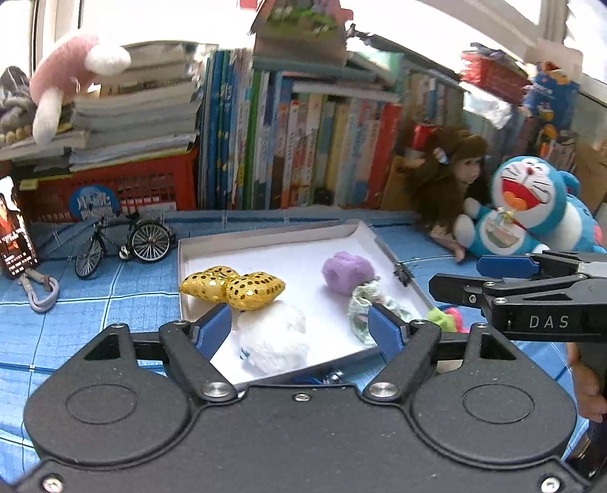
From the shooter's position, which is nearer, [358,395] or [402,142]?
[358,395]

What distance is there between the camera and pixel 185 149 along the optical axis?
36.8cm

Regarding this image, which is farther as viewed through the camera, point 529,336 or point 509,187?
point 509,187

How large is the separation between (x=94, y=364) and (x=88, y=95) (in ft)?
1.34

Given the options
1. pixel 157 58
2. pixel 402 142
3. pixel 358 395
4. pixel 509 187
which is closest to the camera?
pixel 358 395

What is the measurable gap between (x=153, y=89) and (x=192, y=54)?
0.09 m

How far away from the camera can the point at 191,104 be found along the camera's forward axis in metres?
0.34

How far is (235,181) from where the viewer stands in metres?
0.46

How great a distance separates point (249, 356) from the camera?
268 mm

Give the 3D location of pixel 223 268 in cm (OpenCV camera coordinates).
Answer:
(-9.9, 3.7, 34.9)

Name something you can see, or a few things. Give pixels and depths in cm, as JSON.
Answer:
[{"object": "purple fuzzy toy", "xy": [347, 272], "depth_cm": 33.4}, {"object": "red crate", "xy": [106, 190], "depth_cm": 37.9}, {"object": "white fluffy ball", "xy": [274, 336], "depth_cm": 27.1}, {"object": "gold sequin bow", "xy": [232, 287], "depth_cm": 28.9}, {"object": "model bicycle", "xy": [121, 243], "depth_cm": 38.0}, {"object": "white shallow box", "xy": [273, 237], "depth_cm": 43.8}]

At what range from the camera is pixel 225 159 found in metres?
0.43

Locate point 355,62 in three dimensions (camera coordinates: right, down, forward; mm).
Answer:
(93, -306, 415)

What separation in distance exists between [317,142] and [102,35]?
1.422ft

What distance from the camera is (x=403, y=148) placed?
1.756 feet

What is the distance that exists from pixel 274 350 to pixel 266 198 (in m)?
0.33

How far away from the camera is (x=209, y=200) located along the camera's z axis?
1.535 feet

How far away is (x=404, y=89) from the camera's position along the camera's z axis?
0.49 m
